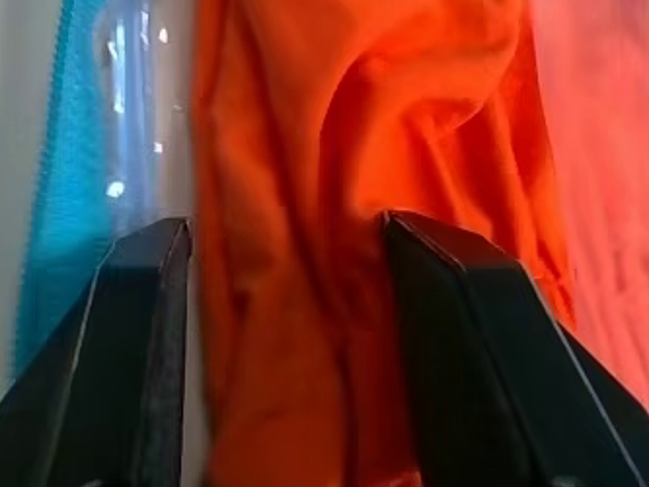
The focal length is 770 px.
Find the distance between the bright orange wrinkled cloth seen at (390, 59) and the camera. Reply in plain English. (Use 'skip' if it's out of view.) The depth of the bright orange wrinkled cloth seen at (390, 59) is 10.6 cm.
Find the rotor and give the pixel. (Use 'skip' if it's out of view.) skip
